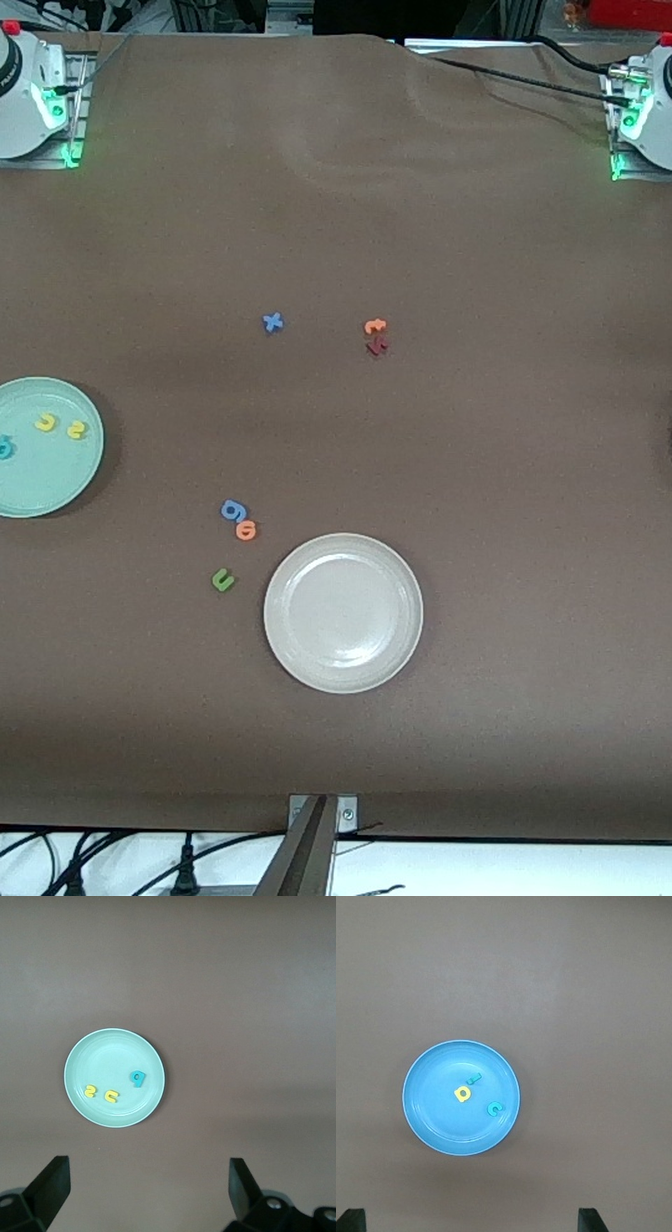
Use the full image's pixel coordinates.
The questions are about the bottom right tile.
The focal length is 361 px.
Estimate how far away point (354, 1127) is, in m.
0.631
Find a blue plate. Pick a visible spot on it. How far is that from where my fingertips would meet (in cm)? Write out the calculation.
Where the fingertips would meet: pixel (473, 1216), depth ≈ 16.4 cm
Blue plate: pixel (435, 1124), depth ≈ 62.6 cm
Forward = object depth - fingertip depth = 62.6 - 16.4 = 46.2 cm
Right of the fingertips ≈ -9.4 cm
Down from the fingertips ≈ 1.5 cm
Distance = √(forward² + right² + down²) = √(46.2² + (-9.4)² + 1.5²) = 47.2 cm
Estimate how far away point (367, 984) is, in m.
0.609
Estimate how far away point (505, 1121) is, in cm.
62.2
